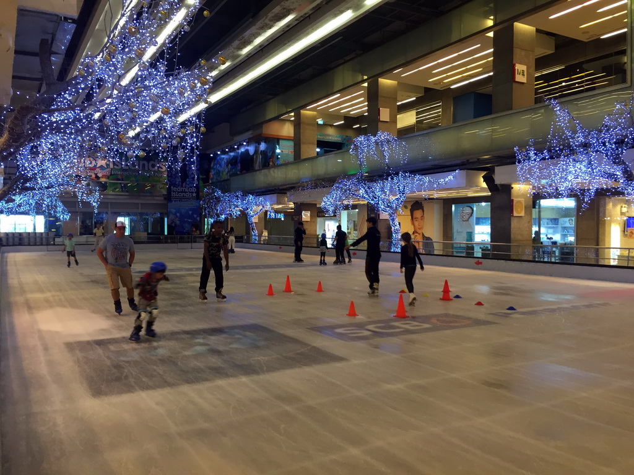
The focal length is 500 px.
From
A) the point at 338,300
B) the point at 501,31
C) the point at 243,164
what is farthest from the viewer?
the point at 243,164

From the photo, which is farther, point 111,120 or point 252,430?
point 111,120

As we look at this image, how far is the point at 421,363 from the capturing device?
6277 mm

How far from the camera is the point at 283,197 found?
120 feet

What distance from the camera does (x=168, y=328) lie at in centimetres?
838

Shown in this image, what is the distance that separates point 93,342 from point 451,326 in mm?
5704

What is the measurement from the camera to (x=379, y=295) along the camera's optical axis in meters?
12.5

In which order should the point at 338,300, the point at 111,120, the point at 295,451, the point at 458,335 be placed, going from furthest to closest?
1. the point at 338,300
2. the point at 111,120
3. the point at 458,335
4. the point at 295,451

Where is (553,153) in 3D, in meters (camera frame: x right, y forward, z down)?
(7.97, 16.97, -2.85)

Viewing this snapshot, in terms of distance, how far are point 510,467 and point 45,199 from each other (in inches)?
1515

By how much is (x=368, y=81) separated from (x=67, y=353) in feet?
76.0

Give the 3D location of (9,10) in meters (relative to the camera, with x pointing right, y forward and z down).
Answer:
(-2.55, 4.17, -1.89)

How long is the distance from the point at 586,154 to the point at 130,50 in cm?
1367

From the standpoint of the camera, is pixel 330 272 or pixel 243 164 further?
pixel 243 164

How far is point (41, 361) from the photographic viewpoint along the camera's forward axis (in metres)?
6.30

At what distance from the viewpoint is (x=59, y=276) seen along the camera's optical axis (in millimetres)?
16953

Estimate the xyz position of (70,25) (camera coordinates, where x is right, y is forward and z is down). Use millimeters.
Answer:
(-5184, 10570, -4456)

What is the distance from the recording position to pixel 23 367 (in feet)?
19.8

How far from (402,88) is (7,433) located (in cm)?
2653

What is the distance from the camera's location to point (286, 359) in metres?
6.48

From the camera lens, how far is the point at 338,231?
890 inches

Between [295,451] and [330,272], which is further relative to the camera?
[330,272]

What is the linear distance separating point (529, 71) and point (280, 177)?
63.4ft
